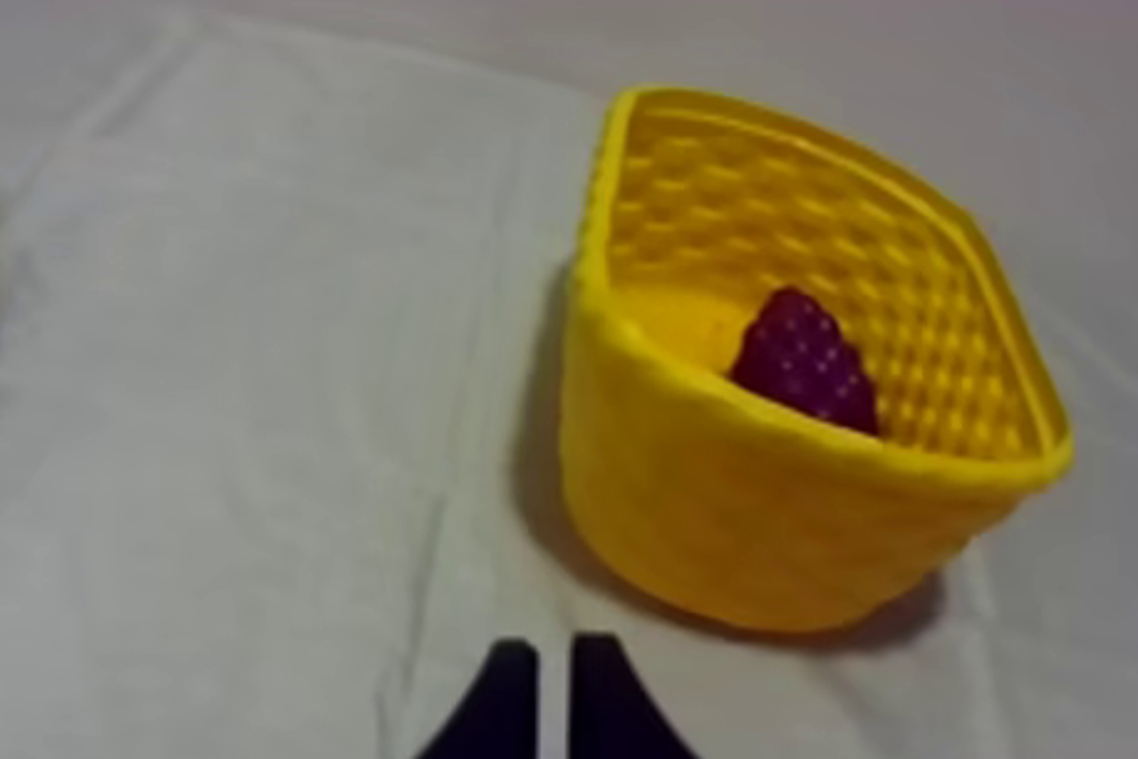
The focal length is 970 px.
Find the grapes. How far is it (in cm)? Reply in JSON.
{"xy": [809, 353], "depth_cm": 39.8}
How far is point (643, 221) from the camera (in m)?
0.45
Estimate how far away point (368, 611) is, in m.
0.30
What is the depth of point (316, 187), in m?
0.46
